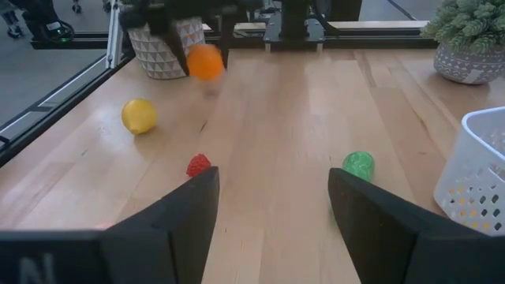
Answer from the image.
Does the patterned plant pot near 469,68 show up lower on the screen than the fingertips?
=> No.
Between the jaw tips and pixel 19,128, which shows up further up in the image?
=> Pixel 19,128 is further up in the image.
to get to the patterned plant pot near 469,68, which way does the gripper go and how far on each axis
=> It's 308 mm right, 23 mm up and 291 mm forward.
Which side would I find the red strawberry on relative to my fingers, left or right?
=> It's left for the red strawberry.
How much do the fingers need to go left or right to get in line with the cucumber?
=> 93 mm right, more or less.
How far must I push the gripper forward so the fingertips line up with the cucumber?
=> Close to 128 mm.
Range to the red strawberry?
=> About 276 mm.
